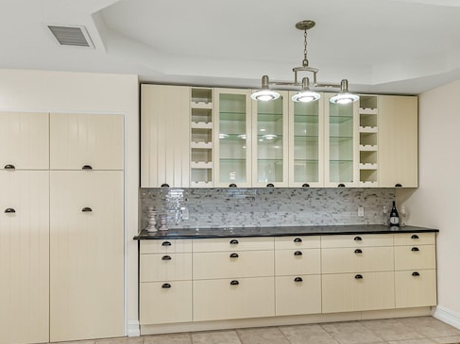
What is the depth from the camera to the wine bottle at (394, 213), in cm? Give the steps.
Edge pixels: (394, 200), (394, 226)
True size across the view ~ 31.8 cm
Apparent size = 226 - 200 = 26 px
Focal length ~ 340 px
Depth = focal length * true size / apparent size = 340 * 31.8 / 26 = 415.8 cm
